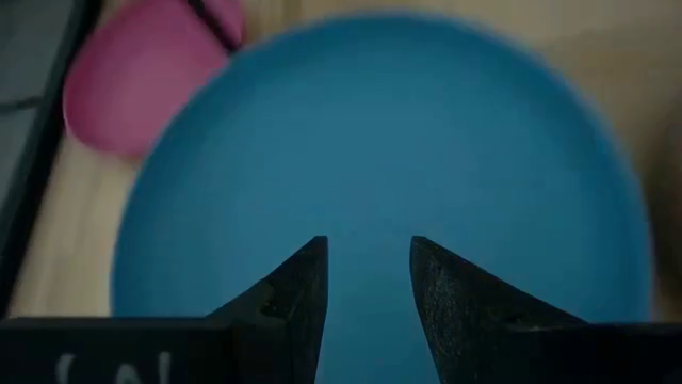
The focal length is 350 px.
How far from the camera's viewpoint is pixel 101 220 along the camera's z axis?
29.2cm

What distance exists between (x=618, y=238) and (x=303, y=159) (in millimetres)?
144

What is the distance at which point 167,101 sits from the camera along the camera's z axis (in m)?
0.319

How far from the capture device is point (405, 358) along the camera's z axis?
144 mm

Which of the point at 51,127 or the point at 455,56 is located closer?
the point at 455,56

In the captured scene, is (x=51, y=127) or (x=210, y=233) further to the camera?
(x=51, y=127)

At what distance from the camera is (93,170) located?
0.318 metres

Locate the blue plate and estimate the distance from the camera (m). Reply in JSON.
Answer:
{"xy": [427, 139], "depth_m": 0.177}

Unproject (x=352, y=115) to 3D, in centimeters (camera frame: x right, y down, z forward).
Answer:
(0.5, -4.4, 19.1)

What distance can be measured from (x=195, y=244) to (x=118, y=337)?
15.2 centimetres

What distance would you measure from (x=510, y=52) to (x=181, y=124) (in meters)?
0.166

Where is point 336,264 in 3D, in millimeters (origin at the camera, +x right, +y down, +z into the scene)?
(-4, 34, 169)

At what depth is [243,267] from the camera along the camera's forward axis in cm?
17.5

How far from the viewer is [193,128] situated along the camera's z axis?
187 mm

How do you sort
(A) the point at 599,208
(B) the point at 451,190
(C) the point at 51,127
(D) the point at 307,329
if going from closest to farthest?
(D) the point at 307,329
(A) the point at 599,208
(B) the point at 451,190
(C) the point at 51,127

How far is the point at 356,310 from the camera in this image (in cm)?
15.8

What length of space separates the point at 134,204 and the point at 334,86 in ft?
0.396

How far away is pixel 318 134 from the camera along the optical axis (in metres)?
0.193
